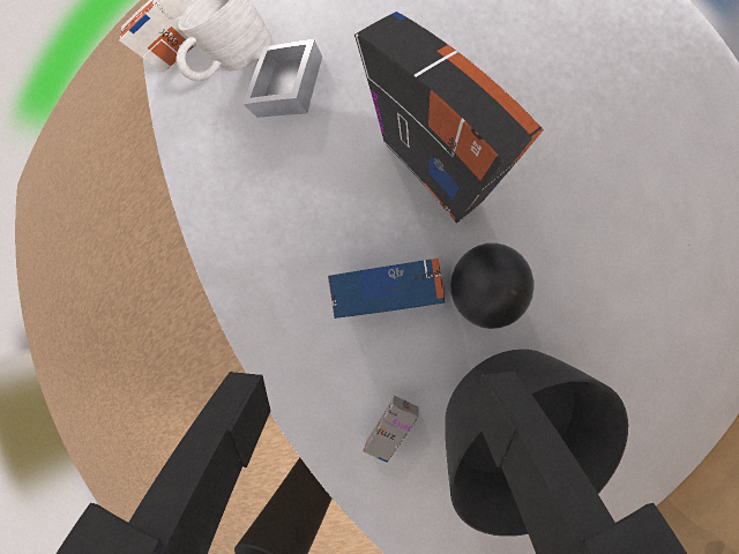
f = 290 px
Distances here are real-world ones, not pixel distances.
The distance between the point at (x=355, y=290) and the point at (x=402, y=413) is 10 cm.
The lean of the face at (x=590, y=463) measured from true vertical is 1 deg.
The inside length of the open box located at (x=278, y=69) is 6 cm.
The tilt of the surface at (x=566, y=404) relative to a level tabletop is 0 deg.
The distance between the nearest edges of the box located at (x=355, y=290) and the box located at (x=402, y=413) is 7 cm.
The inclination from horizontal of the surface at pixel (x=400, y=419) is 0 deg.
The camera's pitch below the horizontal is 81 deg.
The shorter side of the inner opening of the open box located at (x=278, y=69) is 4 cm.
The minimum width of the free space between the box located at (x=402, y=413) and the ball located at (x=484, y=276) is 8 cm.
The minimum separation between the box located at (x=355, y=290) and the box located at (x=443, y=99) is 3 cm.
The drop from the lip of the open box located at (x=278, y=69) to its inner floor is 2 cm.
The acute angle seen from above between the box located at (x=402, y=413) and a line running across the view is 63 deg.
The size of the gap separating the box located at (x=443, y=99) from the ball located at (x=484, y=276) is 2 cm.
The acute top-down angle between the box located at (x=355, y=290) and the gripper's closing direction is 9 deg.
